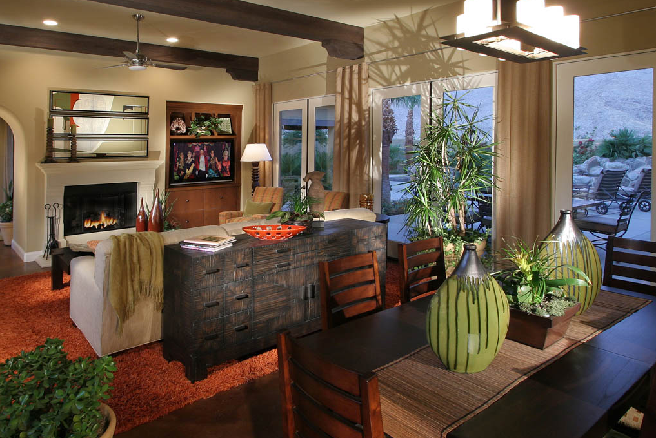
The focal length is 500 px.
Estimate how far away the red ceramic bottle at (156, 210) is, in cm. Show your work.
Endpoints: (156, 188), (156, 232)
Actual size: about 40.5 cm
Apparent size = 232 - 188 = 44 px
Distance from the camera = focal length * actual size / apparent size = 500 * 40.5 / 44 = 460.2 cm
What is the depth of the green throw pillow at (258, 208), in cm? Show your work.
Endpoints: (244, 207), (271, 210)
Actual size: about 34.2 cm
Apparent size = sqrt((271 - 244)^2 + (210 - 207)^2) = 27 px
Distance from the camera = focal length * actual size / apparent size = 500 * 34.2 / 27 = 633.3 cm
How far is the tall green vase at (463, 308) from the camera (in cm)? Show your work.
Endpoints: (468, 244), (468, 373)
Actual size: about 37.1 cm
Apparent size = 373 - 244 = 129 px
Distance from the camera = focal length * actual size / apparent size = 500 * 37.1 / 129 = 143.8 cm
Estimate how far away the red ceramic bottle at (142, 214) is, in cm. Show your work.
Endpoints: (142, 197), (141, 232)
Actual size: about 32.1 cm
Apparent size = sqrt((142 - 141)^2 + (232 - 197)^2) = 35 px
Distance from the camera = focal length * actual size / apparent size = 500 * 32.1 / 35 = 458.6 cm
